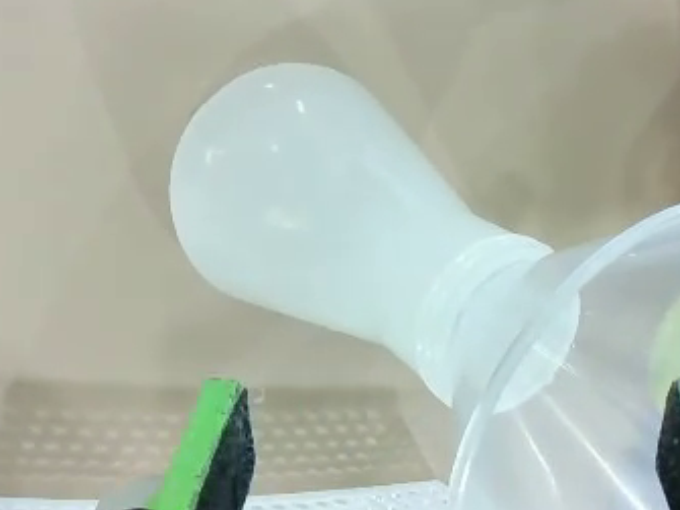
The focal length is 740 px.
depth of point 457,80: 342mm
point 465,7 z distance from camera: 330mm
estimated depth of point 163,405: 330mm
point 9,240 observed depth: 278mm
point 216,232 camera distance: 285mm
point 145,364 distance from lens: 320mm
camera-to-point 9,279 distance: 283mm
